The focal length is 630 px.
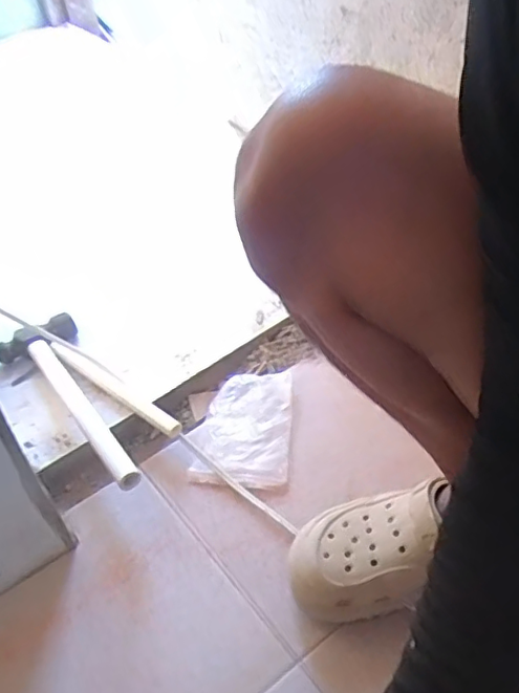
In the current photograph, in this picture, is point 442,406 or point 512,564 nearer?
point 512,564

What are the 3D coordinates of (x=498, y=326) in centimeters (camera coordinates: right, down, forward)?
(12.5, -1.0, 32.8)

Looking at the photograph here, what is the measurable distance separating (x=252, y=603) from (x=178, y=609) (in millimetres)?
74

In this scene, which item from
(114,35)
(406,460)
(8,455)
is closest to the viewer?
(8,455)

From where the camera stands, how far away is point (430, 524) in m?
0.553

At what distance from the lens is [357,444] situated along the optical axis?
72.4 centimetres

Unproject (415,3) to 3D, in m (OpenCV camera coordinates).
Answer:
(0.180, -0.394, 0.740)

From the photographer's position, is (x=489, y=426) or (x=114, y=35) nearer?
(x=489, y=426)

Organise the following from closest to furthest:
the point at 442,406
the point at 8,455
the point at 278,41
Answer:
the point at 442,406 → the point at 8,455 → the point at 278,41

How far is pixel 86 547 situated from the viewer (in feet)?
2.159

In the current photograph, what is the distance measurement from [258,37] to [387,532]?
28.06 inches

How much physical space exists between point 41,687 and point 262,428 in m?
0.345

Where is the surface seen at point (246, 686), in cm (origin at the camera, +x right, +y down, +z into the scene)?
(-1.1, 31.0, 55.7)

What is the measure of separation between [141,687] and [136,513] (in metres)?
0.180

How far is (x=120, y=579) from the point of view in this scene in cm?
63.6

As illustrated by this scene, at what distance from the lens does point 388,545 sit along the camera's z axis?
57.2cm

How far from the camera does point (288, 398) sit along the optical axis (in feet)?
2.493

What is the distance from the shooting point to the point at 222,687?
55.7cm

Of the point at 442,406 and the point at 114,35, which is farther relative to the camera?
the point at 114,35

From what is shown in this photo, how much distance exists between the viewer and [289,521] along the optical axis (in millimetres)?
659

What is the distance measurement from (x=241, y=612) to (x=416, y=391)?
0.318 metres

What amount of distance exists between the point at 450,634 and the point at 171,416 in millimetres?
430

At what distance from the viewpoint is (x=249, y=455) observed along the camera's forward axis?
710 mm
